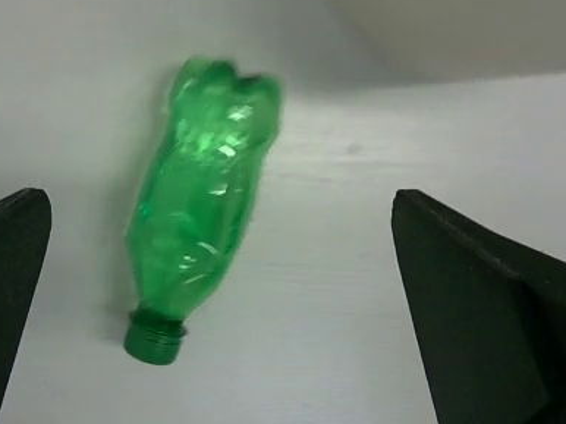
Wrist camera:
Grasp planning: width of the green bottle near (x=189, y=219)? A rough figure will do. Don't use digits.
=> Six centimetres.
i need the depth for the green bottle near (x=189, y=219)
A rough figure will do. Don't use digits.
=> Twenty-nine centimetres.
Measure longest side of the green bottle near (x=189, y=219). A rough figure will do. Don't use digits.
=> Sixteen centimetres.
